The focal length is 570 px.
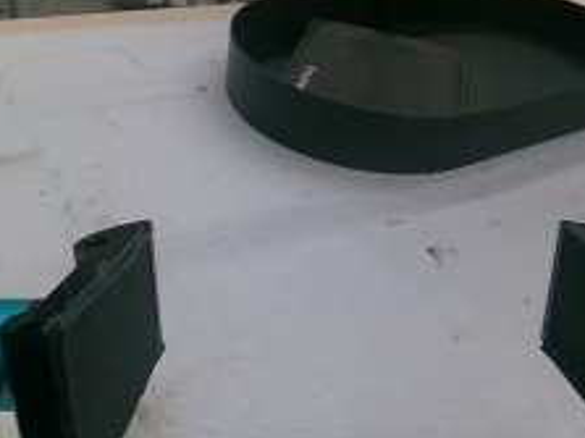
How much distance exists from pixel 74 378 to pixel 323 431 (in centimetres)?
9.8

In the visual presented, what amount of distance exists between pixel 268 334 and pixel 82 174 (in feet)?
0.359

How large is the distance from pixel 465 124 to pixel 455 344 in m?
0.114

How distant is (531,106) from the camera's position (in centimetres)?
28.0

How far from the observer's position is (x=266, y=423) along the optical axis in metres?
0.154

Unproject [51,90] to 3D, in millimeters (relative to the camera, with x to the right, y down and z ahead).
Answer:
(-118, -63, 284)

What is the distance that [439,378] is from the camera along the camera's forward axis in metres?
0.173

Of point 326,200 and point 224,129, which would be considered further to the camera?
point 224,129

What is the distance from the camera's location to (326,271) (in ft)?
0.675

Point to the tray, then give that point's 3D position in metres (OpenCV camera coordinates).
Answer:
(428,150), at (0.062, -0.031, 0.259)

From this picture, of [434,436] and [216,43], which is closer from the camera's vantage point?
[434,436]

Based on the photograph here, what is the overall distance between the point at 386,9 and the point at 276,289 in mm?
261

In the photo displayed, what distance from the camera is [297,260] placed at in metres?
0.208

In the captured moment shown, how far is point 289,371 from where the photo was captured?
169 mm

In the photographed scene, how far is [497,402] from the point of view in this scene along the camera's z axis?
0.169 metres

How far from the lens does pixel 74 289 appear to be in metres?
0.078

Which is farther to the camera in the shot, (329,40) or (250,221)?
(329,40)

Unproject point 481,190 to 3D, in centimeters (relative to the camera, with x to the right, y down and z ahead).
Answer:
(8.7, -1.3, 26.2)
